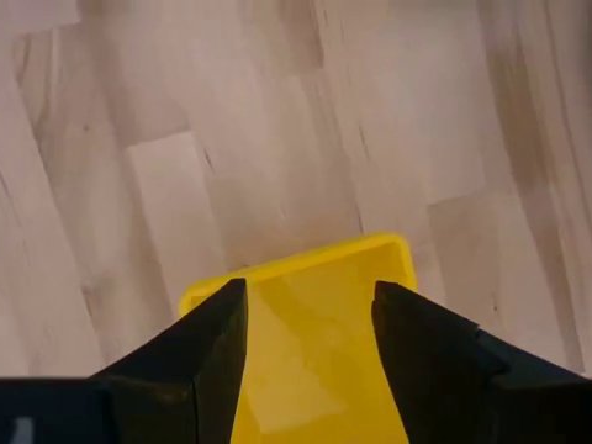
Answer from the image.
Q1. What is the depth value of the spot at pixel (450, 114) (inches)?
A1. About 10.7 in.

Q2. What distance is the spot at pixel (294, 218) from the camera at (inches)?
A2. Close to 10.2 in.

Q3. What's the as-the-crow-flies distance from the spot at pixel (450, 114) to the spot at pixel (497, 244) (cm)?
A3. I get 9.6 cm.

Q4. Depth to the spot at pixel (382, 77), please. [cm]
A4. That's 26.2 cm.

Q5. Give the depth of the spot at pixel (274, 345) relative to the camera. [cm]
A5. Roughly 26.3 cm from the viewpoint.

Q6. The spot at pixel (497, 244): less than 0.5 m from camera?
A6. yes

